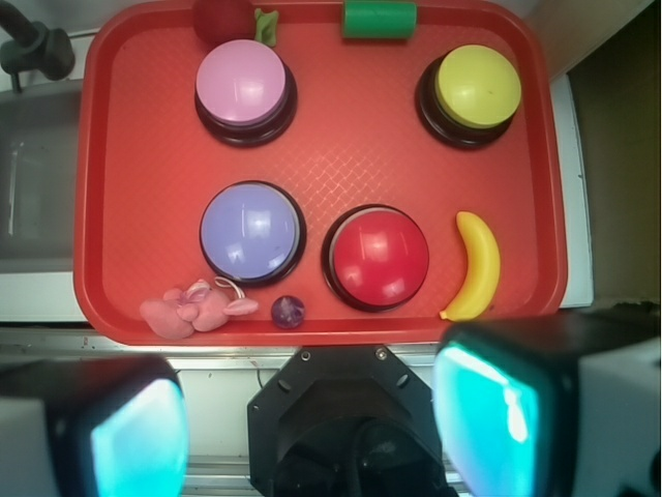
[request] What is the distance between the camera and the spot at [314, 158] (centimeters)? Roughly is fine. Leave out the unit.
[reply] 29
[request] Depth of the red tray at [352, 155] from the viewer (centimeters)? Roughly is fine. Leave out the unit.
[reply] 29
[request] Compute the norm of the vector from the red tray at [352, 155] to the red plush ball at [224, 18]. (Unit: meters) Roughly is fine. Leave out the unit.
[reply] 0.15
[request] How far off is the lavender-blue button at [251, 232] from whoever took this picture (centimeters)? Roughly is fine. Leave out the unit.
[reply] 25
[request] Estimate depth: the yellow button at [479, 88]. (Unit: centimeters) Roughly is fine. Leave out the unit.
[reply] 26
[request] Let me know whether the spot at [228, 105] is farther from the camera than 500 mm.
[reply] No
